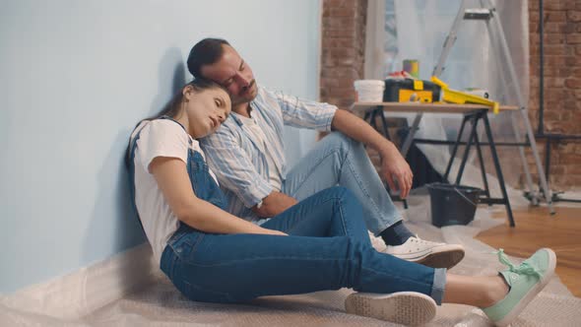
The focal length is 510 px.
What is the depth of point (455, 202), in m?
2.393
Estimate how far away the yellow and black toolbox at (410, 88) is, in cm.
266.2
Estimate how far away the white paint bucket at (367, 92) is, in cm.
260.4
